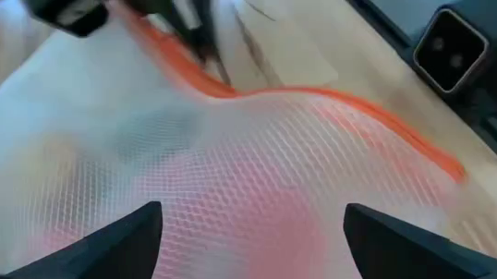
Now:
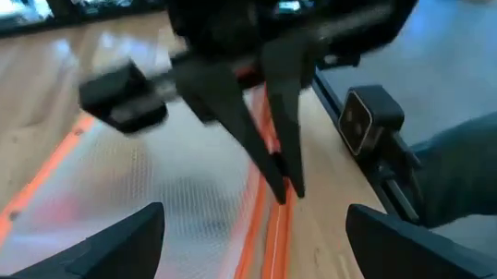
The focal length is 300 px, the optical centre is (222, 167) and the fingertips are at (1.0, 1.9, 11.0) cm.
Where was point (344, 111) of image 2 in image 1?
[426, 37]
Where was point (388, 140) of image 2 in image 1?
out of view
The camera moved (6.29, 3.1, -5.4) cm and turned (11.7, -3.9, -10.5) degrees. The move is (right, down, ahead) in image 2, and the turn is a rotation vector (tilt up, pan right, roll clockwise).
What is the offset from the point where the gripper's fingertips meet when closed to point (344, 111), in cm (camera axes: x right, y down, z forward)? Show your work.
Match in image 1: (426, 37)
Lens distortion: small
Without the rotation = (426, 37) rotated by (-11.7, 3.9, 10.5) degrees = (460, 140)
Parallax in x = 460 - 344 = 116 px
Pixels from centre = 460 - 222 = 238 px
Depth = (focal length * move right - pixels from centre * move ahead) / parallax = (300 * 6.29 - 238 * (-5.4)) / 116 = (1887 - (-1285.2)) / 116 = 3172.2 / 116 = 27.3 cm
Right of the camera = (x - centre x) * depth / focal length = (344 - 222) * 27.3 / 300 = 11.1 cm
Down from the camera = (y - centre y) * depth / focal length = (111 - 167) * 27.3 / 300 = -5.1 cm
Offset = (right, down, depth) - fingertips = (11.1, -5.1, 27.3) - (1.0, 1.9, 11.0) = (10.1, -7.0, 16.3) cm
Would closing now pinch that exact spot? no
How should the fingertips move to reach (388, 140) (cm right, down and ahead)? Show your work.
Match in image 1: out of view, so can't triangulate
Depth by eye: about 23.4 cm
Right of the camera: about 13.1 cm
Down from the camera: about -2.1 cm
Offset = (right, down, depth) - fingertips = (13.1, -2.1, 23.4) - (1.0, 1.9, 11.0) = (12.1, -4.0, 12.4) cm
Would closing now pinch that exact spot? no
